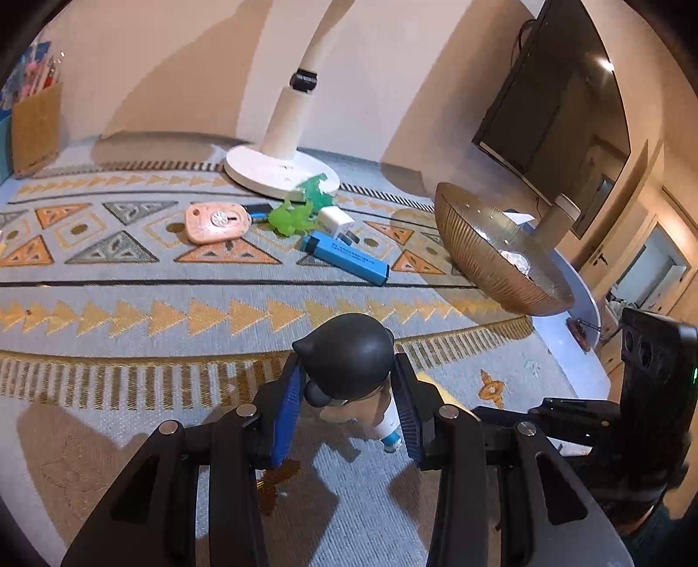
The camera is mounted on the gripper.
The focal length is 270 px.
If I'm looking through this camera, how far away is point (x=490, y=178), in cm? Close to 58.0 centimetres.
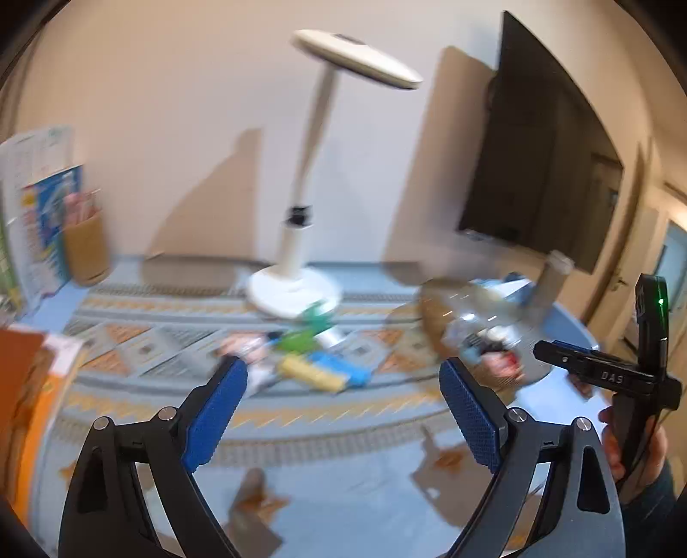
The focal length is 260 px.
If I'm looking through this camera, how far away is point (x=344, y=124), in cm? Close to 40.4 centimetres.
